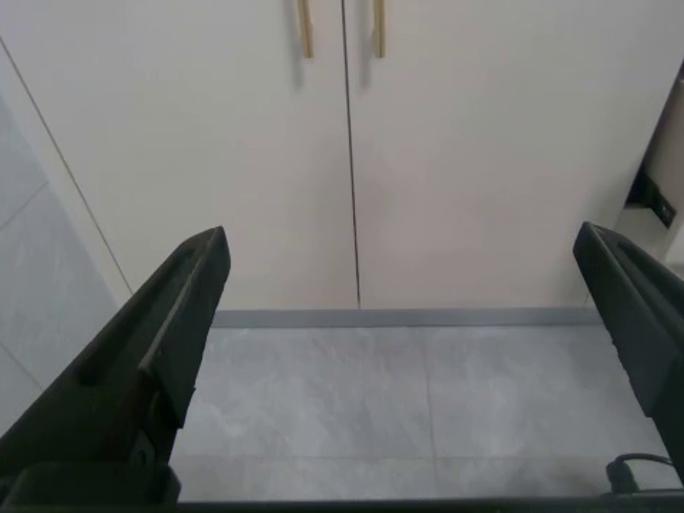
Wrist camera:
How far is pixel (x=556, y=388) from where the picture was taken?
86.0 centimeters or so.
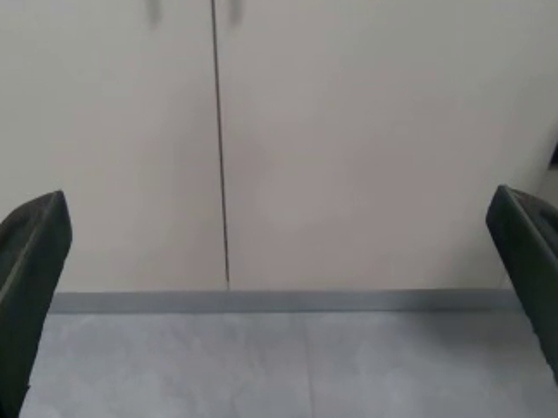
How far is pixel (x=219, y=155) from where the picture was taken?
70.6 centimeters or so.
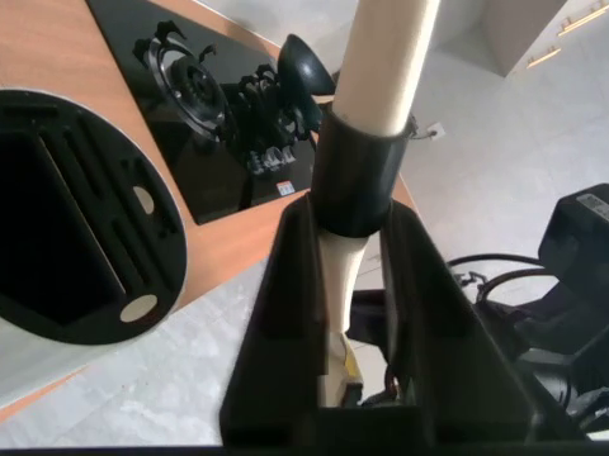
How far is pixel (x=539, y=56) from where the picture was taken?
169.9 centimeters or so.
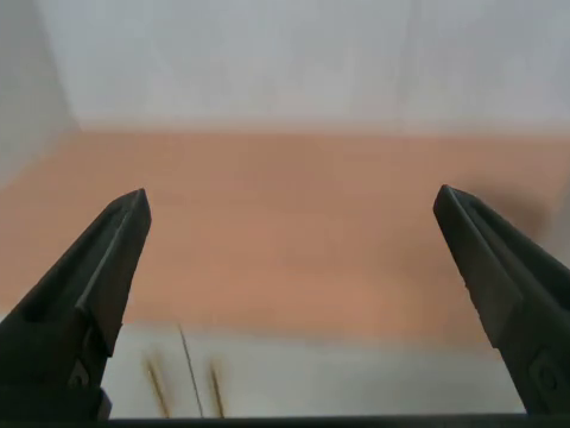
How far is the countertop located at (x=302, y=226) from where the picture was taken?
54.6 centimeters or so.
